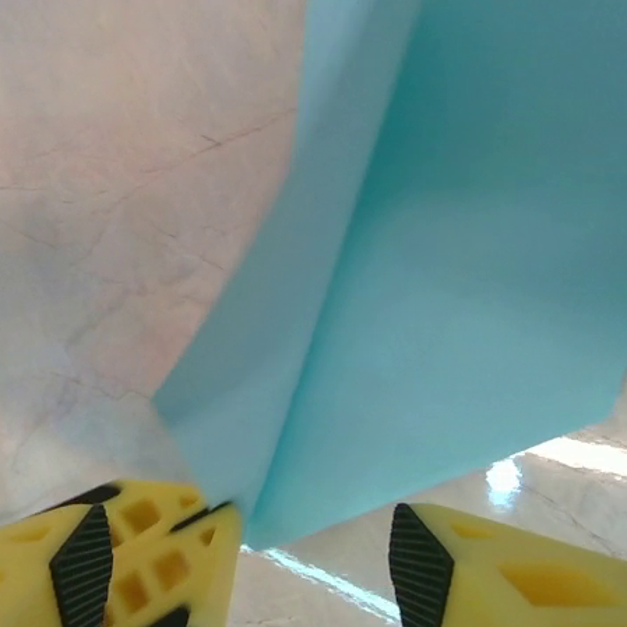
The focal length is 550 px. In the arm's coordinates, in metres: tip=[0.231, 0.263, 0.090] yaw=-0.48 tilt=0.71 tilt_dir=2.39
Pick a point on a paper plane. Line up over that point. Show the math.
Paper plane: pixel (457, 239)
Where the gripper would land: (434, 385)
Gap right in the picture ≈ 0.003 m
Gap up in the picture ≈ 0.041 m
Picture right, in the arm's axes = (cos(yaw), sin(yaw)) = (cos(-0.48), sin(-0.48)) = (0.887, -0.462)
Picture up, in the arm's axes = (-sin(yaw), cos(yaw)) = (0.462, 0.887)
Move = gap right × picture right + gap up × picture up = 0.003 × (0.887, -0.462) + 0.041 × (0.462, 0.887) = (0.022, 0.035) m
Goal = tip + move = (0.231, 0.263) + (0.022, 0.035) = (0.253, 0.298) m
Length of the move = √(0.022² + 0.035²) = 0.041 m
Lined up to begin with (within 0.02 m)? 0.041 ≥ 0.02, so no
